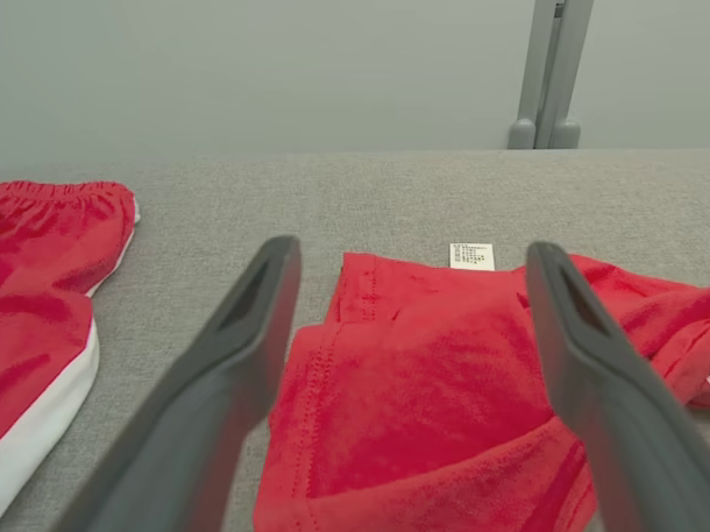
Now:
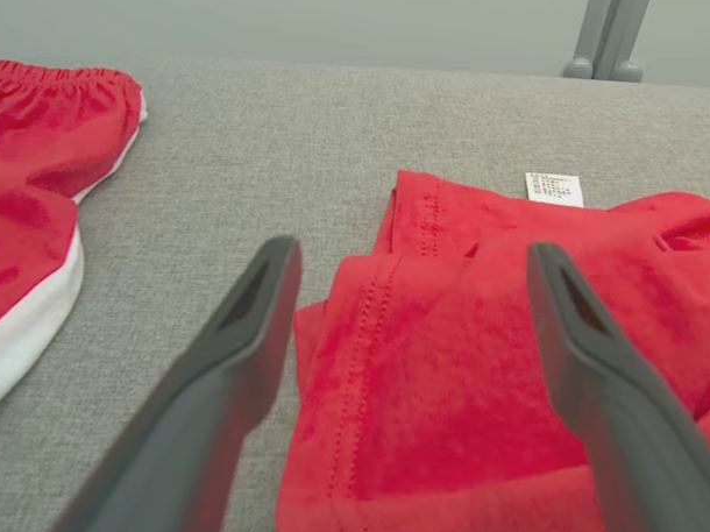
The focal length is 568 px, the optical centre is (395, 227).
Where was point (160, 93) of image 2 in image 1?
[148, 195]
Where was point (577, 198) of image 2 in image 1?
[489, 263]
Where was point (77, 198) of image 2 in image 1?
[89, 293]
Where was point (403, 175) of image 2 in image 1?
[348, 255]
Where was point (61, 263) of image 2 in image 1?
[83, 348]
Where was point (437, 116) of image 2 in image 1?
[380, 199]
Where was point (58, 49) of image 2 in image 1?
[47, 142]
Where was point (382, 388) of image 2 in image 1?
[328, 423]
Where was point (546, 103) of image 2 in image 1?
[472, 178]
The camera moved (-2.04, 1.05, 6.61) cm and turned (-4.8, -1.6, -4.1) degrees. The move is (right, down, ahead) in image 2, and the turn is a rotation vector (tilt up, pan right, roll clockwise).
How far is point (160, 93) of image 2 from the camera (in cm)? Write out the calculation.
In image 1: (148, 195)
Lens distortion: small
Without the rotation = (148, 195) rotated by (4.8, 1.6, 4.1) degrees = (169, 131)
Shift in y = 131 - 93 = 38 px
Pixels from centre = 131 - 227 = -96 px
Depth = (focal length * move down - pixels from centre * move ahead) / shift = (568 * 1.05 - (-96) * 6.61) / 38 = (596.4 - (-634.56)) / 38 = 1230.96 / 38 = 32.4 cm
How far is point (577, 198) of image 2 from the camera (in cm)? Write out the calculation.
In image 1: (489, 263)
Lens distortion: small
Without the rotation = (489, 263) rotated by (4.8, 1.6, 4.1) degrees = (504, 223)
Shift in x = 504 - 577 = -73 px
Pixels from centre = 504 - 395 = 109 px
Depth = (focal length * move right - pixels from centre * move ahead) / shift = (568 * (-2.04) - 109 * 6.61) / (-73) = (-1158.72 - 720.49) / (-73) = -1879.21 / (-73) = 25.7 cm
